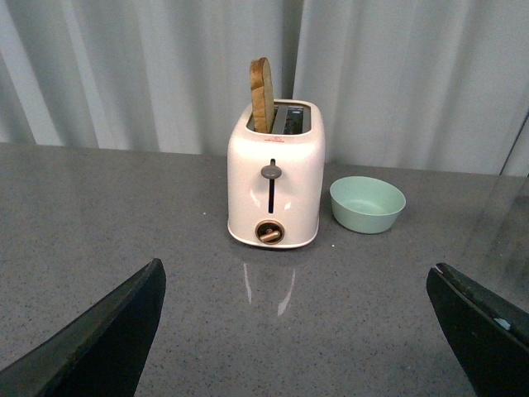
fingertip approach distance the cream toaster seen at (276, 167):
277 mm.
